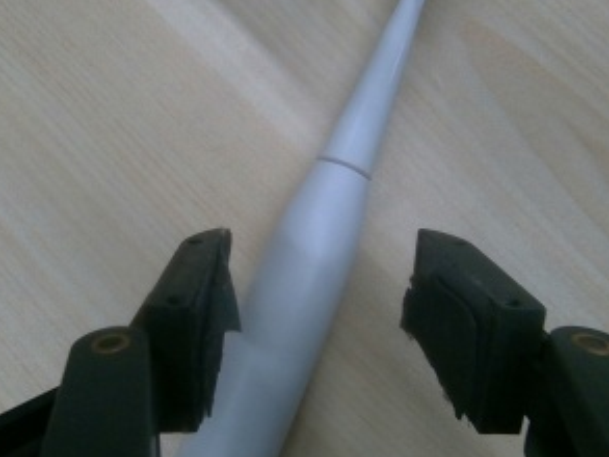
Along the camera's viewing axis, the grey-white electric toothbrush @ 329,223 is one hundred twenty-nine millimetres out.
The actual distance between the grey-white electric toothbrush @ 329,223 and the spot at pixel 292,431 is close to sixty-three millimetres.
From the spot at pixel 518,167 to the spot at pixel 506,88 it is twenty-five millimetres.
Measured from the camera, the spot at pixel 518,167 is one hundred forty-two millimetres away.
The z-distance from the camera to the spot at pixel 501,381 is seventy-three millimetres.
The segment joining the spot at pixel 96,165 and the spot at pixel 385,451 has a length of one hundred twenty-six millimetres.
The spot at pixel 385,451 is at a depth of one hundred thirty-four millimetres.
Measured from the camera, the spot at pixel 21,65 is one hundred forty-five millimetres away.
